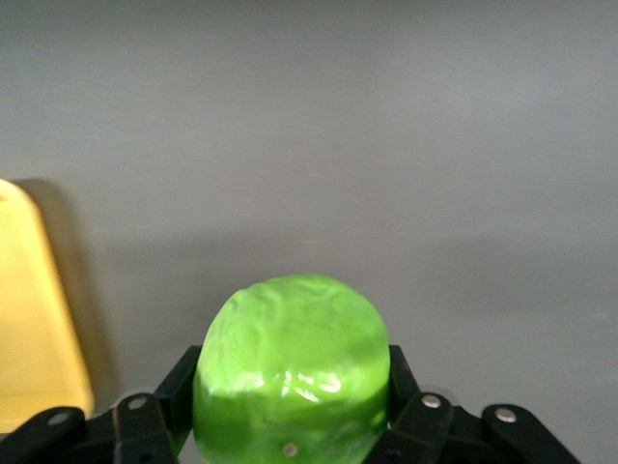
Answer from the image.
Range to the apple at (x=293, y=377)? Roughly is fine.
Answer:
107 mm.
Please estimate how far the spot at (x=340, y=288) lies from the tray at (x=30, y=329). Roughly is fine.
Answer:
402 mm.
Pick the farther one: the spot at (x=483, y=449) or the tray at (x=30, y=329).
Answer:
The tray at (x=30, y=329).
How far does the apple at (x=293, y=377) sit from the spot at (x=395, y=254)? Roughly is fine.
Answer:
258 mm.
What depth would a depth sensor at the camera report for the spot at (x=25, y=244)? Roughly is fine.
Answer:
366 mm.
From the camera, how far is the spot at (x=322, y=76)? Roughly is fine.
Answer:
318 mm.
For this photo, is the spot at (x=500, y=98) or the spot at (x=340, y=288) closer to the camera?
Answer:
The spot at (x=340, y=288).
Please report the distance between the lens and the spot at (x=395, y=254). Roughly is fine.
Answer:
350 mm.
